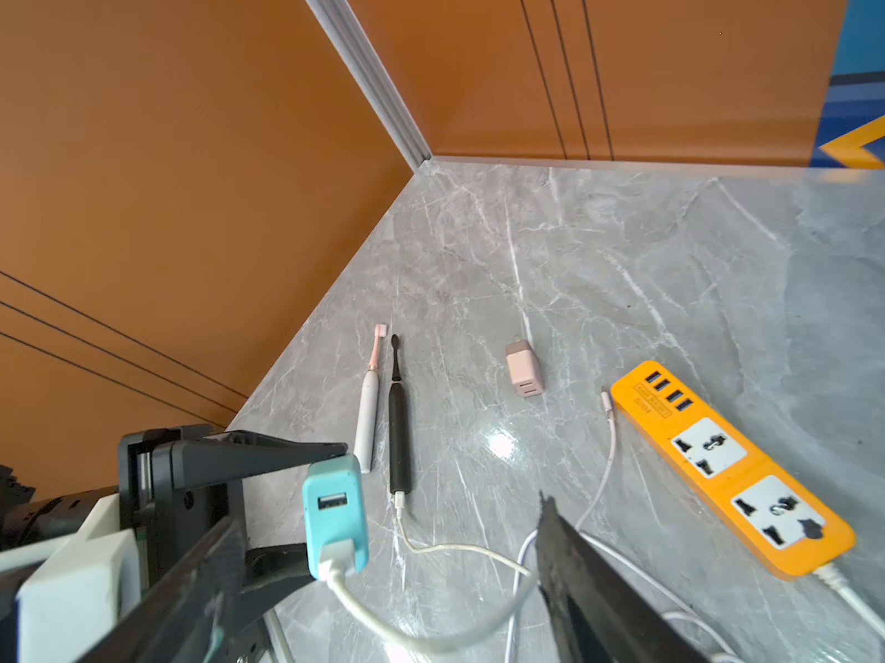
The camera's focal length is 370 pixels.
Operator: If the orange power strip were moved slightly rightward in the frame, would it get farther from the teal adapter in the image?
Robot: yes
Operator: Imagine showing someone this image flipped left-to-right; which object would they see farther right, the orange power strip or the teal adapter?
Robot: the teal adapter
